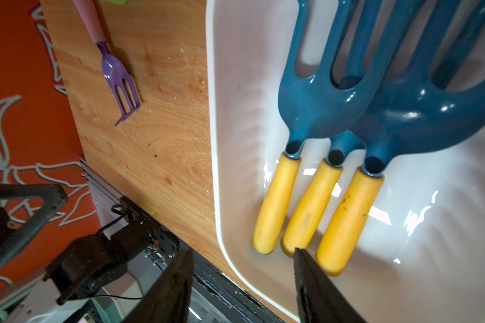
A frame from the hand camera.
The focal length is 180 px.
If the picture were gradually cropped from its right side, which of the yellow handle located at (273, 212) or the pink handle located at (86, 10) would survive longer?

the pink handle

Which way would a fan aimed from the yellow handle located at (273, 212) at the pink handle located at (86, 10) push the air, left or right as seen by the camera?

left

